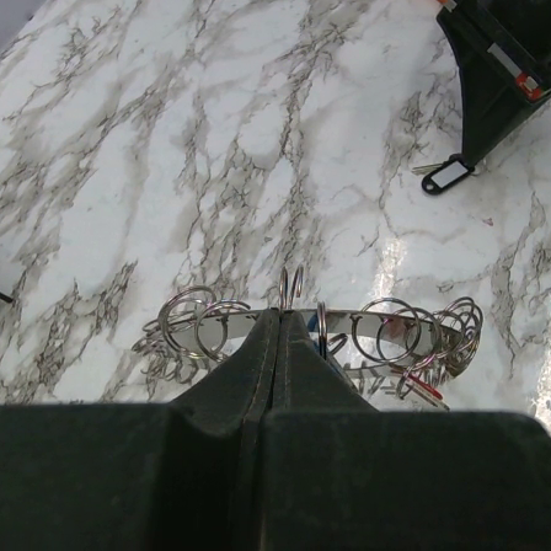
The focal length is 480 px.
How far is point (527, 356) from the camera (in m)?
0.343
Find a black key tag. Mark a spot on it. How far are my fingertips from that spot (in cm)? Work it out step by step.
Where the fingertips would meet: at (282, 322), depth ≈ 14.9 cm
Black key tag: at (454, 170), depth ≈ 41.3 cm
Forward = object depth - fingertip depth = 41.3 - 14.9 = 26.4 cm
Right of the fingertips ≈ 13.6 cm
Down from the fingertips ≈ -9.7 cm
Distance = √(forward² + right² + down²) = √(26.4² + 13.6² + (-9.7)²) = 31.2 cm
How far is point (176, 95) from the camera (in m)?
0.505
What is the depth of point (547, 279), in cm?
36.5
